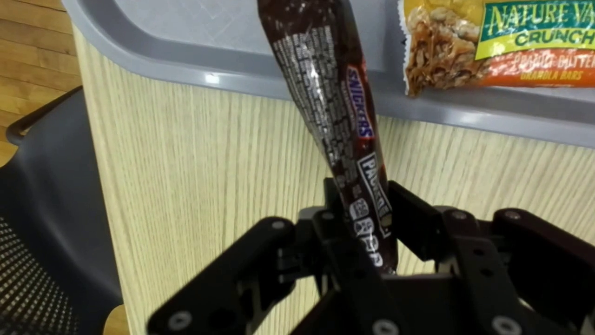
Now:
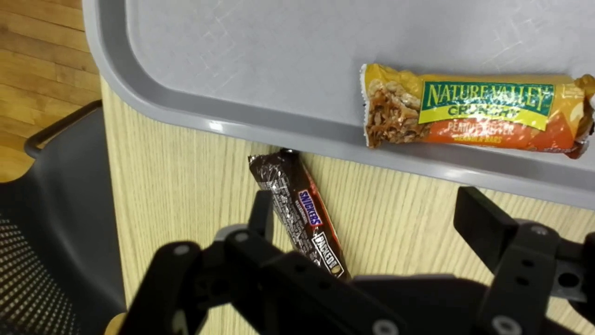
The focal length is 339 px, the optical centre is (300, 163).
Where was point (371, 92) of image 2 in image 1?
[412, 24]
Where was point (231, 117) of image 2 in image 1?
[233, 68]
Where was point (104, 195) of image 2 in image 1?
[96, 182]
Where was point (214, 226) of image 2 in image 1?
[218, 204]
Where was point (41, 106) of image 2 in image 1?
[25, 94]
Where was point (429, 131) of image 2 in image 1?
[488, 69]
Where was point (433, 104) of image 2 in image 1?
[496, 32]
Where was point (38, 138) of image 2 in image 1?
[21, 125]
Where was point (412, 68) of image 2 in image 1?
out of view
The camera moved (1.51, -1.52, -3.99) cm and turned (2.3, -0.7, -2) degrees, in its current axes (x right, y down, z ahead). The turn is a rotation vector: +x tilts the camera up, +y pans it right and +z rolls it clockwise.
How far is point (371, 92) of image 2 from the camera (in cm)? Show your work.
In image 1: (412, 24)
Lens distortion: small
With the camera's turn undone = (412, 24) rotated by (-2.3, 0.7, 2) degrees = (419, 43)
Shift in y = 43 - 92 = -49 px
Pixels from centre = 43 - 163 = -120 px
Depth = (focal length * move down - pixels from centre * move ahead) / shift = (339 * (-1.52) - (-120) * (-3.99)) / (-49) = (-515.28 - 478.8) / (-49) = -994.08 / (-49) = 20.3 cm
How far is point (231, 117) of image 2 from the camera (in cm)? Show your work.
In image 1: (233, 68)
Lens distortion: small
With the camera's turn undone = (233, 68) rotated by (-2.3, 0.7, 2) degrees = (241, 81)
Shift in y = 81 - 117 = -36 px
Pixels from centre = 81 - 163 = -82 px
Depth = (focal length * move down - pixels from centre * move ahead) / shift = (339 * (-1.52) - (-82) * (-3.99)) / (-36) = (-515.28 - 327.18) / (-36) = -842.46 / (-36) = 23.4 cm
